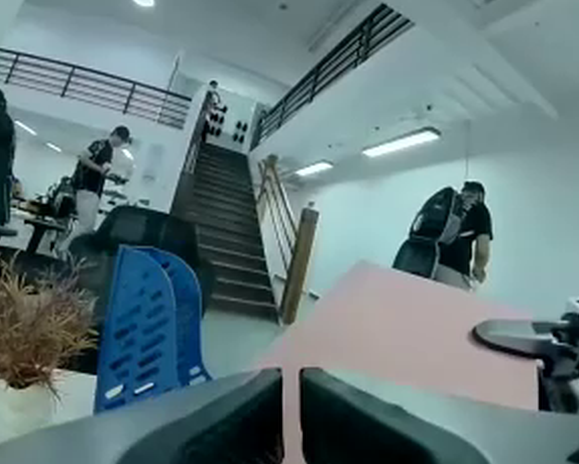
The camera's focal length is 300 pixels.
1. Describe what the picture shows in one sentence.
A dark two-fingered gripper is in front of a pink surface in a large white room, with a blue perforated plastic object, a potted plant, stairs leading to a railed upper level, and people in dark shirts in the background.
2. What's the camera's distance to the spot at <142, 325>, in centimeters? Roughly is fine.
36cm
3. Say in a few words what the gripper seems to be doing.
Facing a pink surface, holding nothing visible
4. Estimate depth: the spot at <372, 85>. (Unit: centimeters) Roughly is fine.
273cm
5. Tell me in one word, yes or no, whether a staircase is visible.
Yes
